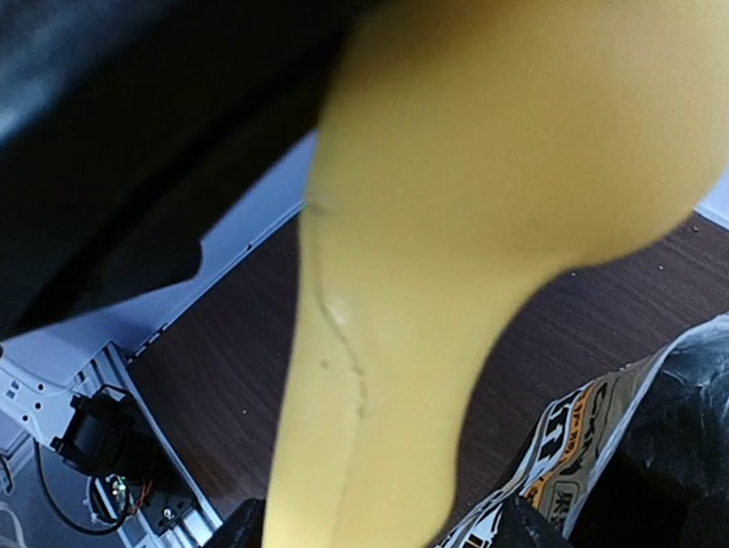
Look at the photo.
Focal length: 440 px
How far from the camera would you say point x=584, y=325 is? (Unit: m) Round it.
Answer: Roughly 0.46 metres.
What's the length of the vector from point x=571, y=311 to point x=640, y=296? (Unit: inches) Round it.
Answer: Roughly 4 inches.
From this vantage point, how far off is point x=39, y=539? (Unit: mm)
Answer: Roughly 420 millimetres.
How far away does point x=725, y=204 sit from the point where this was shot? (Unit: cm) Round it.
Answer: Roughly 49 centimetres.
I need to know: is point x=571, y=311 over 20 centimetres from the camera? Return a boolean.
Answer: True
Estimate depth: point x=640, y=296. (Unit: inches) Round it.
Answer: Roughly 18 inches.
